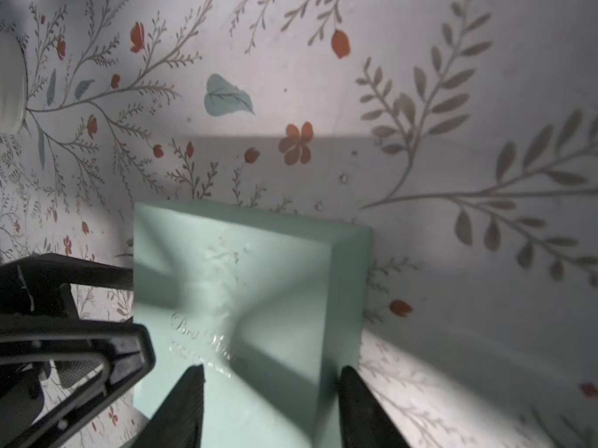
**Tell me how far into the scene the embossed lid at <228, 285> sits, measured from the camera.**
Somewhere near 3.9 in.

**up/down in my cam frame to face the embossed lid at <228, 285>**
In the picture, up.

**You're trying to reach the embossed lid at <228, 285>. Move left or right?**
Left.

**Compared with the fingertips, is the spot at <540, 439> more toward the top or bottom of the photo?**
The spot at <540, 439> is nearer the bottom of the photo than the fingertips.

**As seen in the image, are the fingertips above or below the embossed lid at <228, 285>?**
The fingertips appear below the embossed lid at <228, 285> in the image.

